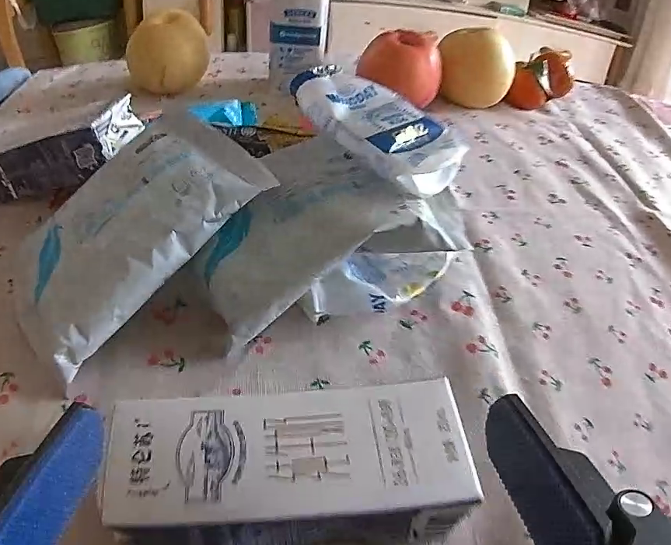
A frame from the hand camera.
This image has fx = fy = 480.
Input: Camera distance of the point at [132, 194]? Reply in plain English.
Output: Relative to the camera, the point at [132, 194] sits at a depth of 8.1 inches.
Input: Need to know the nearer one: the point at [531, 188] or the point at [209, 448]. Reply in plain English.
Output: In the depth comparison of the point at [531, 188] and the point at [209, 448], the closer one is the point at [209, 448].
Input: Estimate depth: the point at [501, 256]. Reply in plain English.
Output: The point at [501, 256] sits 11.0 inches from the camera.
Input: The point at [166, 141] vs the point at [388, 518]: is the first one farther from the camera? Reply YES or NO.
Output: YES.
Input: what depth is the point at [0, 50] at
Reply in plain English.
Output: The point at [0, 50] has a depth from the camera of 41.0 inches.
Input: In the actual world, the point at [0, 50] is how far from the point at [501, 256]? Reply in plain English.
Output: The vector from the point at [0, 50] to the point at [501, 256] has a length of 58.1 inches.
